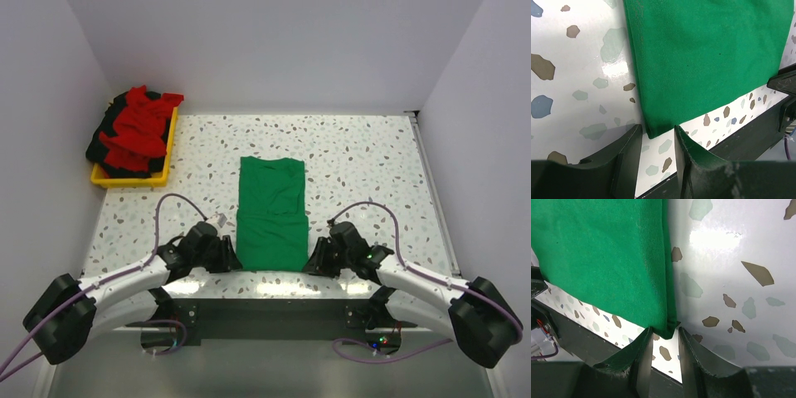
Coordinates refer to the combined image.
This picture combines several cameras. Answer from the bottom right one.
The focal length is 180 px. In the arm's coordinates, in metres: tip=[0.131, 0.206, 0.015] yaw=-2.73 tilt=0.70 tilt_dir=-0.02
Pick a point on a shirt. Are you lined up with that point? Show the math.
Shirt: pixel (603, 256)
Spot straight below the gripper: (665, 331)
Error right in the picture ≈ -0.058 m
Error up in the picture ≈ 0.053 m
Picture right, in the arm's axes = (cos(yaw), sin(yaw)) = (cos(-2.73), sin(-2.73)) = (-0.916, -0.400)
Picture up, in the arm's axes = (-sin(yaw), cos(yaw)) = (0.400, -0.916)
Move = error right * picture right + error up * picture up = -0.058 * (-0.916, -0.400) + 0.053 * (0.400, -0.916) = (0.074, -0.025) m
Target = tip + move = (0.131, 0.206) + (0.074, -0.025) = (0.205, 0.181) m
Distance to move = sqrt(0.074^2 + (-0.025)^2) = 0.078 m
Lined up (within 0.02 m)? 0.078 >= 0.02, so no
